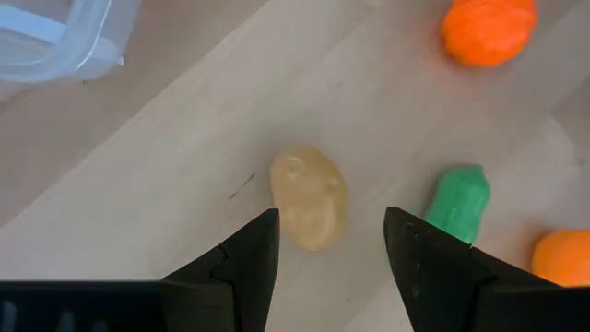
**Question:** Scanning upward from the bottom edge of the image, which of the orange fruit @ (489,26) or the tan toy potato do you hit first? Return JSON.
**Answer:** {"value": "the tan toy potato"}

**Question:** Reading the photo as a north-up map, which of the tan toy potato or the orange fruit @ (489,26) would you reach first when walking in from its southern edge? Return JSON.
**Answer:** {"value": "the tan toy potato"}

**Question:** Suppose the frame gets spun around a half turn. Would the tan toy potato then be to the right or left of the orange fruit @ (489,26)? Return JSON.
**Answer:** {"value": "right"}

**Question:** Relative to the orange fruit @ (489,26), does the gripper go away from or toward it when sliding slightly left in the camera's view? Return JSON.
**Answer:** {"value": "away from"}

